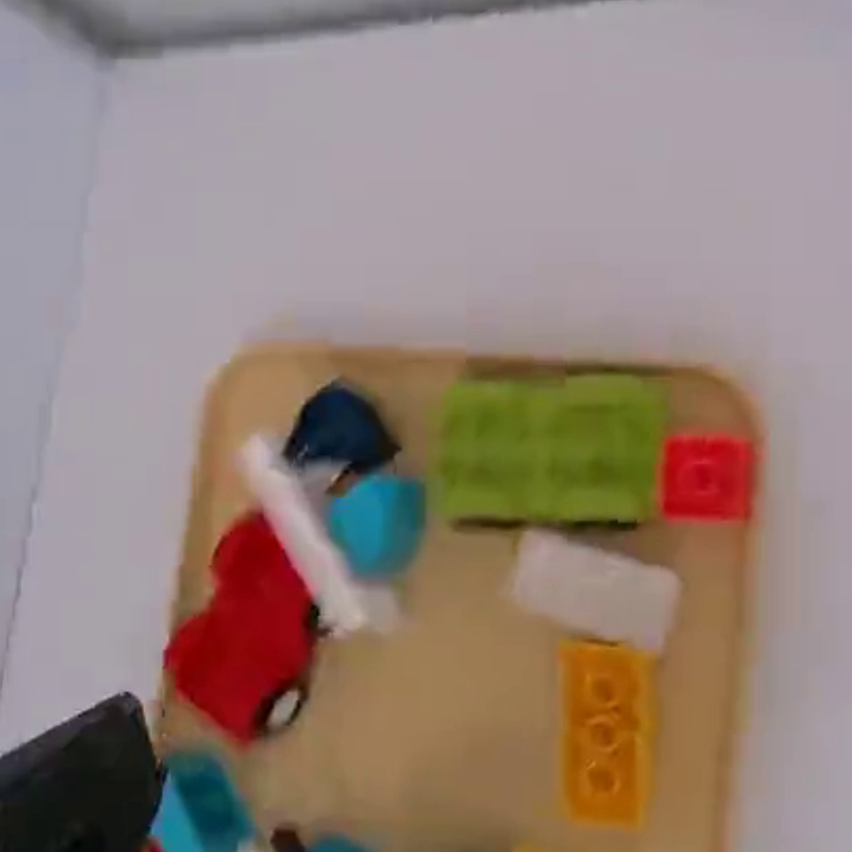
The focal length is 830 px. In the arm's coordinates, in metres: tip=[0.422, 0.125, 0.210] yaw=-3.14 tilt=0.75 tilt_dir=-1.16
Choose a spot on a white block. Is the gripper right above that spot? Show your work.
White block: pixel (591, 589)
Going straight down, the gripper lands at: (771, 657)
Offset right in the image: about -0.065 m
Offset up in the image: about 0.026 m
Image right, in the arm's axes = (cos(yaw), sin(yaw)) = (cos(-3.14), sin(-3.14)) = (-1.000, -0.002)
Image up, in the arm's axes = (-sin(yaw), cos(yaw)) = (0.002, -1.000)
Move = offset right * image right + offset up * image up = -0.065 * (-1.000, -0.002) + 0.026 * (0.002, -1.000) = (0.065, -0.026) m
Target = tip + move = (0.422, 0.125) + (0.065, -0.026) = (0.487, 0.099) m
Distance to move = sqrt(0.065^2 + (-0.026)^2) = 0.070 m
Lined up (within 0.02 m)? 0.070 >= 0.02, so no
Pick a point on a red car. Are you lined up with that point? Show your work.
Red car: pixel (249, 633)
Going straight down, the gripper lands at: (771, 657)
Offset right in the image: about -0.214 m
Offset up in the image: about 0.008 m
Image right, in the arm's axes = (cos(yaw), sin(yaw)) = (cos(-3.14), sin(-3.14)) = (-1.000, -0.002)
Image up, in the arm's axes = (-sin(yaw), cos(yaw)) = (0.002, -1.000)
Move = offset right * image right + offset up * image up = -0.214 * (-1.000, -0.002) + 0.008 * (0.002, -1.000) = (0.214, -0.008) m
Target = tip + move = (0.422, 0.125) + (0.214, -0.008) = (0.636, 0.117) m
Distance to move = sqrt(0.214^2 + (-0.008)^2) = 0.214 m
Lined up (within 0.02 m)? 0.214 >= 0.02, so no
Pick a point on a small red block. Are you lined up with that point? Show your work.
Small red block: pixel (707, 475)
Going straight down, the gripper lands at: (771, 657)
Offset right in the image: about -0.016 m
Offset up in the image: about 0.066 m
Image right, in the arm's axes = (cos(yaw), sin(yaw)) = (cos(-3.14), sin(-3.14)) = (-1.000, -0.002)
Image up, in the arm's axes = (-sin(yaw), cos(yaw)) = (0.002, -1.000)
Move = offset right * image right + offset up * image up = -0.016 * (-1.000, -0.002) + 0.066 * (0.002, -1.000) = (0.016, -0.066) m
Target = tip + move = (0.422, 0.125) + (0.016, -0.066) = (0.438, 0.059) m
Distance to move = sqrt(0.016^2 + (-0.066)^2) = 0.068 m
Lined up (within 0.02 m)? 0.068 >= 0.02, so no
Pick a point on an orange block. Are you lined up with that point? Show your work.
Orange block: pixel (608, 732)
Going straight down, the gripper lands at: (771, 657)
Offset right in the image: about -0.058 m
Offset up in the image: about -0.027 m
Image right, in the arm's axes = (cos(yaw), sin(yaw)) = (cos(-3.14), sin(-3.14)) = (-1.000, -0.002)
Image up, in the arm's axes = (-sin(yaw), cos(yaw)) = (0.002, -1.000)
Move = offset right * image right + offset up * image up = -0.058 * (-1.000, -0.002) + (-0.027) * (0.002, -1.000) = (0.058, 0.027) m
Target = tip + move = (0.422, 0.125) + (0.058, 0.027) = (0.480, 0.152) m
Distance to move = sqrt(0.058^2 + 0.027^2) = 0.064 m
Lined up (within 0.02 m)? 0.064 >= 0.02, so no
